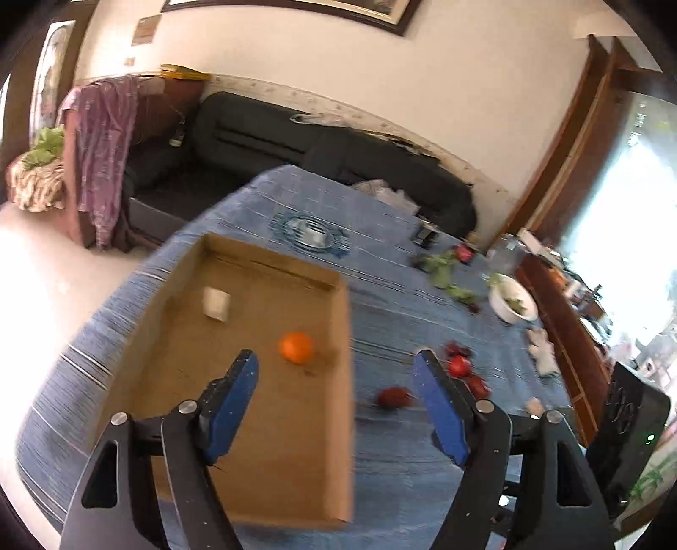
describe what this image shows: A two-fingered gripper is over a table in a living room, with a shallow open box holding an orange object and a small white object, several red items and a white bowl beside it, and a black sofa behind.
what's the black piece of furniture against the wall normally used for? sitting on
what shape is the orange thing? round
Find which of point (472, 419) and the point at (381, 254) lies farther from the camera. The farther one is the point at (381, 254).
